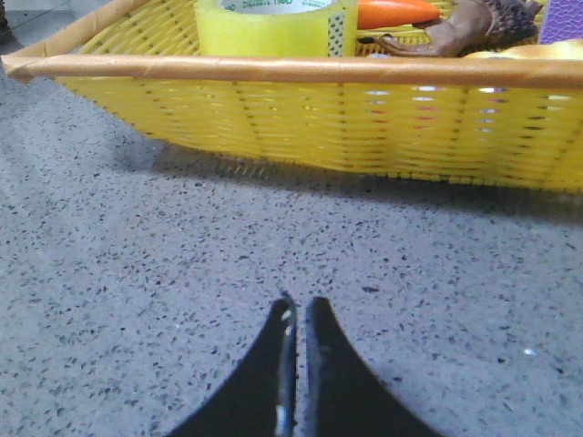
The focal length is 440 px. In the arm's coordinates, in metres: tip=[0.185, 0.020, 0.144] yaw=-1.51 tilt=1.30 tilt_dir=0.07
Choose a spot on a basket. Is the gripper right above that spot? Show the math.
Basket: at (480, 122)
Spot straight below the gripper: (307, 407)
Gap right in the picture ≈ 0.074 m
Gap up in the picture ≈ 0.081 m
Picture right, in the arm's axes = (cos(yaw), sin(yaw)) = (cos(-1.51), sin(-1.51)) = (0.061, -0.998)
Picture up, in the arm's axes = (-sin(yaw), cos(yaw)) = (0.998, 0.061)
Move = gap right × picture right + gap up × picture up = 0.074 × (0.061, -0.998) + 0.081 × (0.998, 0.061) = (0.085, -0.069) m
Goal = tip + move = (0.185, 0.020) + (0.085, -0.069) = (0.270, -0.049) m
Length of the move = √(0.085² + (-0.069)²) = 0.109 m
Lined up (within 0.02 m)? 0.109 ≥ 0.02, so no
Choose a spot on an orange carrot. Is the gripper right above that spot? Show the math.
Orange carrot: at (375, 13)
Spot straight below the gripper: (307, 407)
Gap right in the picture ≈ 0.067 m
Gap up in the picture ≈ 0.274 m
Picture right, in the arm's axes = (cos(yaw), sin(yaw)) = (cos(-1.51), sin(-1.51)) = (0.061, -0.998)
Picture up, in the arm's axes = (-sin(yaw), cos(yaw)) = (0.998, 0.061)
Move = gap right × picture right + gap up × picture up = 0.067 × (0.061, -0.998) + 0.274 × (0.998, 0.061) = (0.278, -0.050) m
Goal = tip + move = (0.185, 0.020) + (0.278, -0.050) = (0.463, -0.030) m
Length of the move = √(0.278² + (-0.050)²) = 0.282 m
Lined up (within 0.02 m)? 0.282 ≥ 0.02, so no
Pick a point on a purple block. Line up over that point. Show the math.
Purple block: at (563, 15)
Spot straight below the gripper: (307, 407)
Gap right in the picture ≈ 0.184 m
Gap up in the picture ≈ 0.233 m
Picture right, in the arm's axes = (cos(yaw), sin(yaw)) = (cos(-1.51), sin(-1.51)) = (0.061, -0.998)
Picture up, in the arm's axes = (-sin(yaw), cos(yaw)) = (0.998, 0.061)
Move = gap right × picture right + gap up × picture up = 0.184 × (0.061, -0.998) + 0.233 × (0.998, 0.061) = (0.244, -0.169) m
Goal = tip + move = (0.185, 0.020) + (0.244, -0.169) = (0.429, -0.149) m
Length of the move = √(0.244² + (-0.169)²) = 0.297 m
Lined up before moving (within 0.02 m)? 0.297 ≥ 0.02, so no
